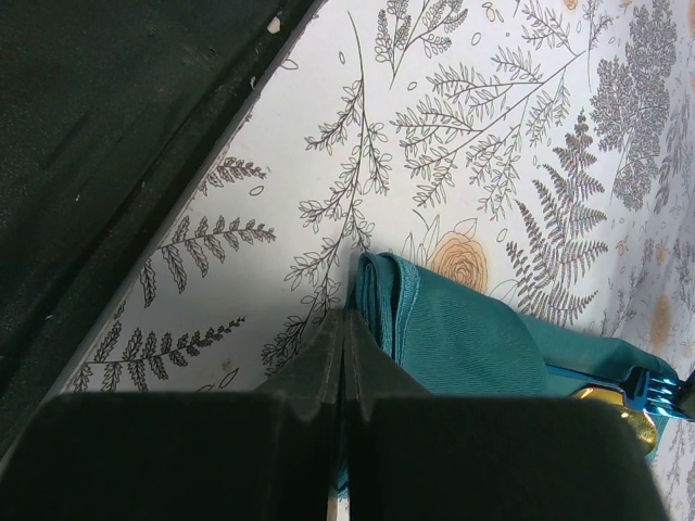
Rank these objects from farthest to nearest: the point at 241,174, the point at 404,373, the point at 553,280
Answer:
the point at 553,280
the point at 241,174
the point at 404,373

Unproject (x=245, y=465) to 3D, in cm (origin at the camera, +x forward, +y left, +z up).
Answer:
(3.3, 0.8, -1.5)

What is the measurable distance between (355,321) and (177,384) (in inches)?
2.18

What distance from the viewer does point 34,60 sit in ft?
0.332

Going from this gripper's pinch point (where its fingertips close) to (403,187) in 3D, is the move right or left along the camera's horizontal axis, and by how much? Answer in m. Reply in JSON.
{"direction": "right", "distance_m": 0.023}

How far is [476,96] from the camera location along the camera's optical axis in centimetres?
19.0

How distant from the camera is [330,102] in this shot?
0.148 meters

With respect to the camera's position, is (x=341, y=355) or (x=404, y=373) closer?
(x=404, y=373)

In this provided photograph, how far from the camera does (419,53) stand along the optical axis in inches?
6.68

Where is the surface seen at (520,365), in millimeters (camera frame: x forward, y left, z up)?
(179, -73, -42)

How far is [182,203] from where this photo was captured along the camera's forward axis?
0.402 ft

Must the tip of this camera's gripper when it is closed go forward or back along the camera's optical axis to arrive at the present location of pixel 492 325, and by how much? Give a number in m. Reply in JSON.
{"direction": "forward", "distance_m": 0.023}

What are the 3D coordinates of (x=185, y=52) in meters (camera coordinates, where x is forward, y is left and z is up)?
(0.121, 0.046, 0.061)

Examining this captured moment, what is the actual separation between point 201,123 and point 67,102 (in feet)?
0.109

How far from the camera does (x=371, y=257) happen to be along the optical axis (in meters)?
0.149

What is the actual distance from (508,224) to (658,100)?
0.637 feet

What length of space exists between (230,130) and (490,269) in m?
0.134

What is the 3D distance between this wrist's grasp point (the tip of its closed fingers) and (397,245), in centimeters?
4.0

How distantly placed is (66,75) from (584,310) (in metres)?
0.273

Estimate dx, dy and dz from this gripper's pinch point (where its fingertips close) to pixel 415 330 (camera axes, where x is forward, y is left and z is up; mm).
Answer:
(2, -25, -4)

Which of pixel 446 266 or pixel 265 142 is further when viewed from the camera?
pixel 446 266

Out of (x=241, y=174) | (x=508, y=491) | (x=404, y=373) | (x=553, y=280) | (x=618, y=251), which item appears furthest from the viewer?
(x=618, y=251)

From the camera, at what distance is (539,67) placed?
21.6 cm

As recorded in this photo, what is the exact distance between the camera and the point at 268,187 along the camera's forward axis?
0.137 m

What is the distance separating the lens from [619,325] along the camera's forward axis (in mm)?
286

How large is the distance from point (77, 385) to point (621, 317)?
0.312m

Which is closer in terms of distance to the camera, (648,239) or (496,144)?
(496,144)
